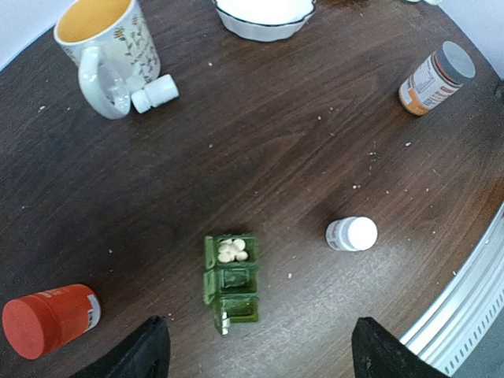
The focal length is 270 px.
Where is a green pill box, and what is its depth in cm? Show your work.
Position in the image: (230, 279)
Edges: (203, 285), (257, 284)
Apparent size = sqrt((257 - 203)^2 + (285 - 284)^2) = 54 px
True size ≈ 5.2 cm
Depth = focal length * true size / apparent size = 270 * 5.2 / 54 = 26.0 cm
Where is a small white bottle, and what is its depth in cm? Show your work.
Position in the image: (352, 233)
Edges: (351, 216), (351, 251)
Apparent size = 251 - 216 = 35 px
True size ≈ 3.1 cm
Depth = focal length * true size / apparent size = 270 * 3.1 / 35 = 23.9 cm
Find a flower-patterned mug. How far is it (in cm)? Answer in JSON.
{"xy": [106, 43], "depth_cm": 18.2}
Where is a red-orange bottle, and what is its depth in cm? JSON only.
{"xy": [50, 321], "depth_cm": 15.1}
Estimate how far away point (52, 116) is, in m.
0.28
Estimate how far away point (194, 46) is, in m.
0.31
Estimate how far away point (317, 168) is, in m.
0.29
